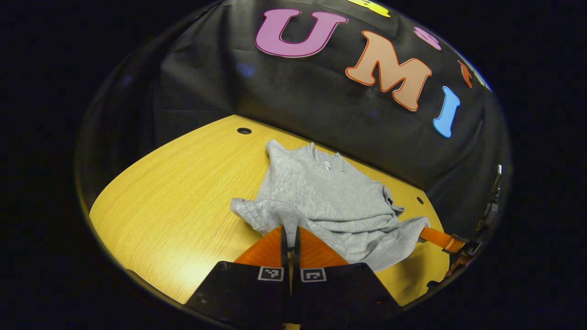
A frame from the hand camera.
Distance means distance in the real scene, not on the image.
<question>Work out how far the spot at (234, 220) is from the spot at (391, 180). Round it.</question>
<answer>My estimate is 60 cm.</answer>
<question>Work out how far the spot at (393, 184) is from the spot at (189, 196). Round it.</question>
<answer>My estimate is 66 cm.</answer>
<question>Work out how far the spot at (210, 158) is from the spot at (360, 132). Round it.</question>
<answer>My estimate is 48 cm.</answer>
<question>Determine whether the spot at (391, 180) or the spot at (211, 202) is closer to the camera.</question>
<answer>Closer: the spot at (211, 202)</answer>
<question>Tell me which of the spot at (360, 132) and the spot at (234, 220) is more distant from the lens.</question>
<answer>That would be the spot at (360, 132).</answer>
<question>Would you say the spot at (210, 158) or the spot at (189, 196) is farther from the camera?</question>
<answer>It would be the spot at (210, 158).</answer>
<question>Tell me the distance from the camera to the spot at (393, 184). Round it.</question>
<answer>I'd estimate 50 cm.</answer>
